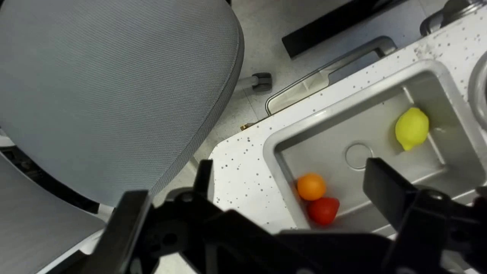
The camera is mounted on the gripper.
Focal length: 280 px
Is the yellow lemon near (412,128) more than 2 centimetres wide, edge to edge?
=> yes
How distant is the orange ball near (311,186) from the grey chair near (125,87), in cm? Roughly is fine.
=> About 36 centimetres, straight-line.
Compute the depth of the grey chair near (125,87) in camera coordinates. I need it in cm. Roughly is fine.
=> It's about 49 centimetres away.
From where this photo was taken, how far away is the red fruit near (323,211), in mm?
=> The depth is 386 millimetres.
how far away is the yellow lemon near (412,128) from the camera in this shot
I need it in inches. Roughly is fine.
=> Maybe 15 inches.
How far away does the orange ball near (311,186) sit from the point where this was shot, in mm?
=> Looks like 395 millimetres.
